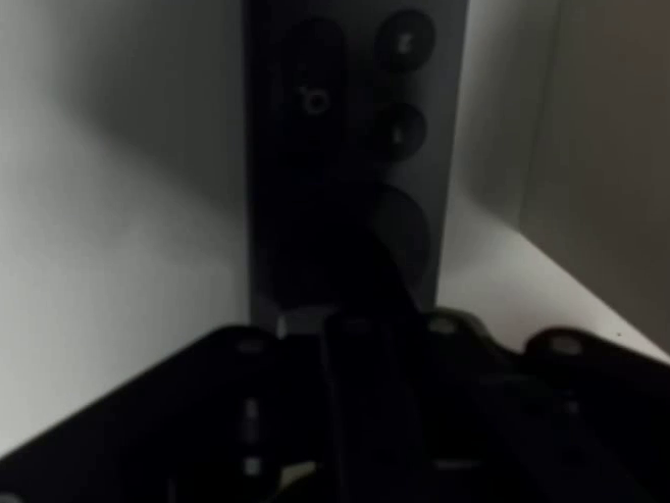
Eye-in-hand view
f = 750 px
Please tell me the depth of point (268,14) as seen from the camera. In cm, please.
Approx. 13.9 centimeters

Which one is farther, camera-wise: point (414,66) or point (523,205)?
Point (523,205)

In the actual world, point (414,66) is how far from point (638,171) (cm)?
Approx. 4.8 centimeters

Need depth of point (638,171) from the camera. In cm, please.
Approx. 15.8 centimeters

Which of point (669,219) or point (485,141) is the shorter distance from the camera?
Point (669,219)

